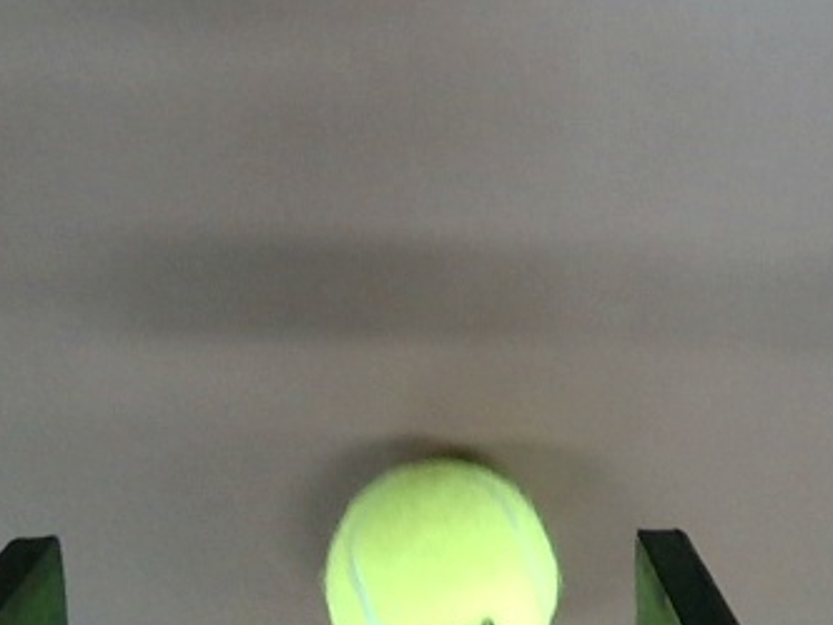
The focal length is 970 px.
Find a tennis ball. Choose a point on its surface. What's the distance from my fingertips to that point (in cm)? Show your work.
Where the fingertips would meet: at (351, 551), depth ≈ 16.4 cm
Tennis ball: at (440, 568), depth ≈ 25.9 cm
Ahead = object depth - fingertip depth = 25.9 - 16.4 = 9.5 cm
Right of the fingertips ≈ 1.8 cm
Down from the fingertips ≈ 4.0 cm
Distance = √(ahead² + right² + down²) = √(9.5² + 1.8² + 4.0²) = 10.5 cm
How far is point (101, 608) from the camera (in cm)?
33.7
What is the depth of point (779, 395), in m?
0.290
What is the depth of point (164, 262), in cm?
29.5
